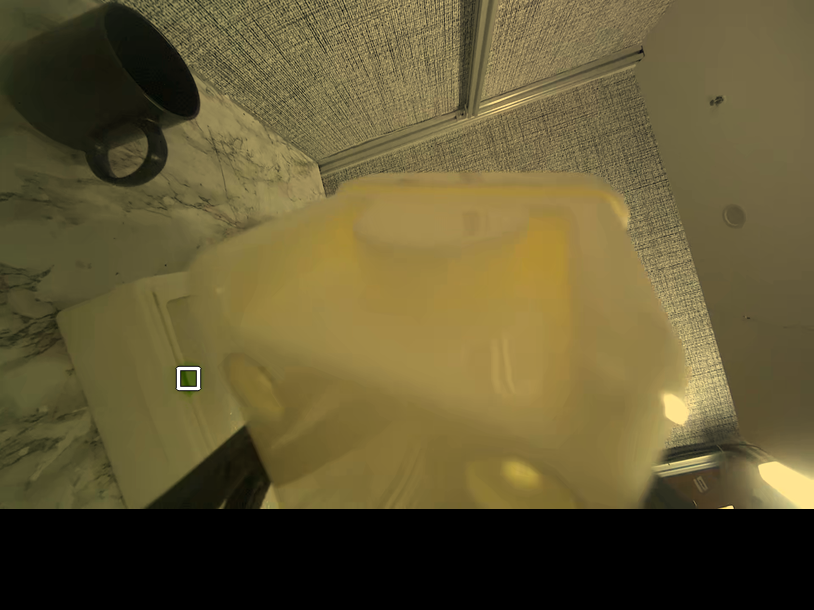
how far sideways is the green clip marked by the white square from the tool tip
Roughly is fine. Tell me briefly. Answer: Something like 171 mm left.
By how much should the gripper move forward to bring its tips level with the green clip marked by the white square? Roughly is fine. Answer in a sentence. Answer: I'd say 91 mm.
